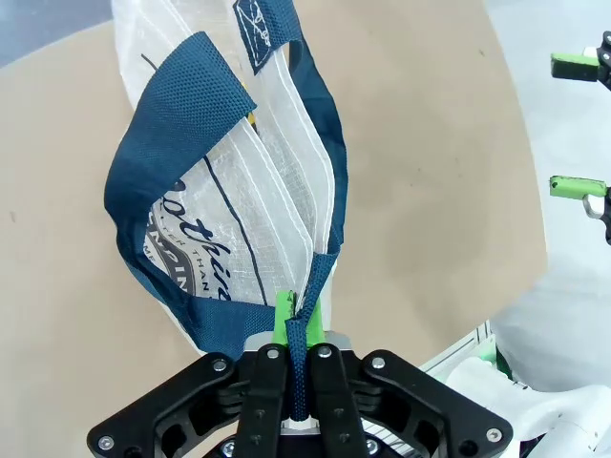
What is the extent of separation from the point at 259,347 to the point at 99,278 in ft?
1.029

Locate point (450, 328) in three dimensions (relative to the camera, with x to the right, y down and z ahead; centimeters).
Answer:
(23.4, 15.4, 51.3)

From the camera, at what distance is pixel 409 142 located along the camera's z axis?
45.6cm

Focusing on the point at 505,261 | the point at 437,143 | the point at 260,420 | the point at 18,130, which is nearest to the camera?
the point at 260,420

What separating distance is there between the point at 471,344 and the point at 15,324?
2.814 feet

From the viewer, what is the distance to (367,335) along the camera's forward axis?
0.459 metres

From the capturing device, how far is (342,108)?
1.378 ft

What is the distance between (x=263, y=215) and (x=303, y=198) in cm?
2.2

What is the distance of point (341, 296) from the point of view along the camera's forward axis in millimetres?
441

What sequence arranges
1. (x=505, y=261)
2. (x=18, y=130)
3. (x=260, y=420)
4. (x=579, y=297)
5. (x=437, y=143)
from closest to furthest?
(x=260, y=420) → (x=18, y=130) → (x=437, y=143) → (x=505, y=261) → (x=579, y=297)

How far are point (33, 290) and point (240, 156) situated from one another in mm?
358

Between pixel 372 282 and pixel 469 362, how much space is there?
0.451 meters

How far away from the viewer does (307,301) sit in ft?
0.415

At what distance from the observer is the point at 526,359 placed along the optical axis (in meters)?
0.811

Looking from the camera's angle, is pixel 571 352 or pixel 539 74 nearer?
pixel 539 74

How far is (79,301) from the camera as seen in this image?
336 mm

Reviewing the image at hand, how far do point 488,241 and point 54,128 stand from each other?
64.3 cm

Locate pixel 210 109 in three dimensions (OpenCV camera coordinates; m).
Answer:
(-0.034, -0.045, 0.117)

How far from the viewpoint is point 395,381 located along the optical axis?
0.317ft

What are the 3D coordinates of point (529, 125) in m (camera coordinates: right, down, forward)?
(0.448, -0.217, 0.568)

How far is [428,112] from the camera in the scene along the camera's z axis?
46.4cm

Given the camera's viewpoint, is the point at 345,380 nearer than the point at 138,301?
Yes

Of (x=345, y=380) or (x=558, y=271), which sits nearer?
(x=345, y=380)
